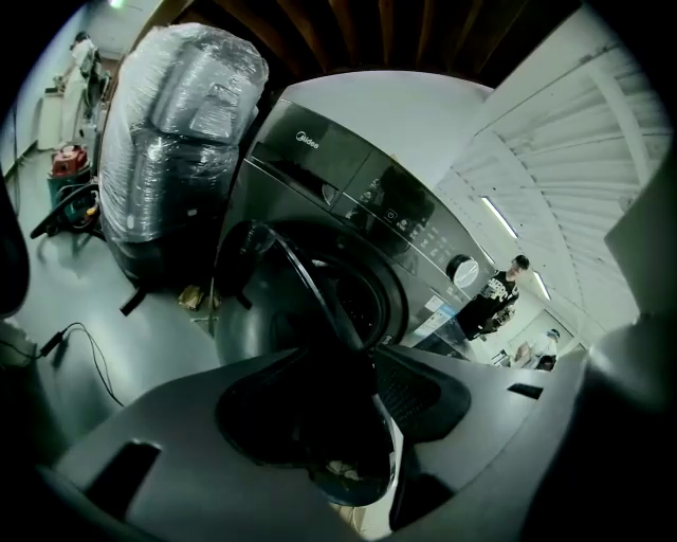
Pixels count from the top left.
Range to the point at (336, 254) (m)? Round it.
The camera is 0.30 meters from the point at (336, 254).
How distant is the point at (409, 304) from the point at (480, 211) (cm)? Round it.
I get 458 centimeters.
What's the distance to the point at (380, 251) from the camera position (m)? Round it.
I'd estimate 0.28 meters.
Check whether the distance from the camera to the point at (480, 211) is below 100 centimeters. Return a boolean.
False
